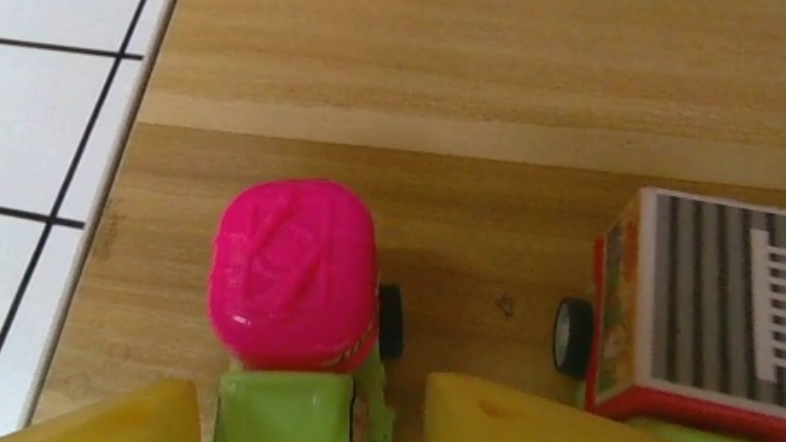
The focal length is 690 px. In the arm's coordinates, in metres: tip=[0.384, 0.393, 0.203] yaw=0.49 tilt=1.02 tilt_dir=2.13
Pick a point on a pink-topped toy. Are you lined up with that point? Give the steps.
Pink-topped toy: at (291, 274)
Where the gripper would land if lowered straight down: (309, 414)
Offset right in the image ~ -0.001 m
Offset up in the image ~ 0.017 m
Image right, in the arm's axes = (cos(yaw), sin(yaw)) = (cos(0.49), sin(0.49)) = (0.882, 0.471)
Image up, in the arm's axes = (-sin(yaw), cos(yaw)) = (-0.471, 0.882)
Move = offset right * image right + offset up * image up = -0.001 * (0.882, 0.471) + 0.017 * (-0.471, 0.882) = (-0.009, 0.015) m
New position = tip + move = (0.384, 0.393) + (-0.009, 0.015) = (0.375, 0.408) m
Length of the move = sqrt((-0.009)**2 + 0.015**2) = 0.017 m
Lined up (within 0.02 m)? 0.017 < 0.02, so yes
